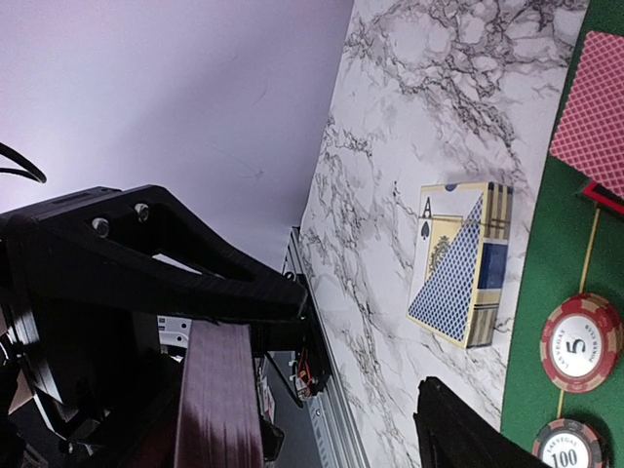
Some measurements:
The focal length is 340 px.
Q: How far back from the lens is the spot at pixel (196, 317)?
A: 8.2 cm.
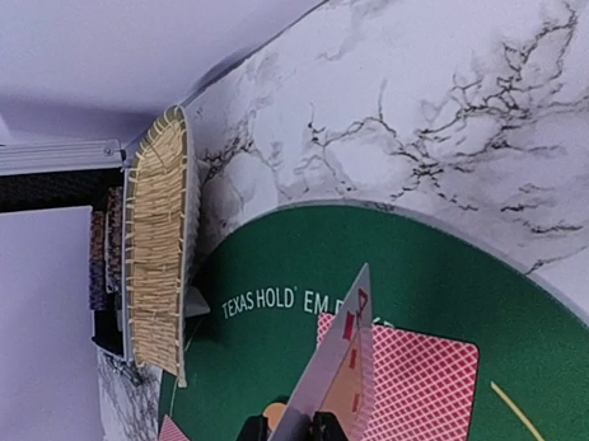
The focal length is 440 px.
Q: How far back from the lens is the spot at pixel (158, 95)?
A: 43.6 cm.
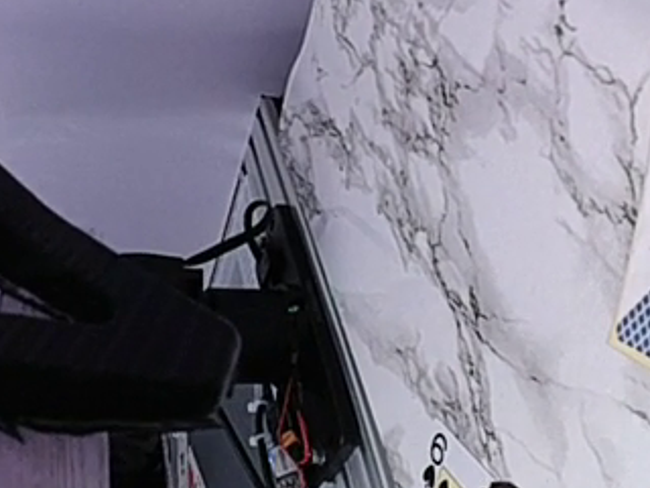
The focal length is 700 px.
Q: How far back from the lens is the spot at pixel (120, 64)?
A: 52.7 cm.
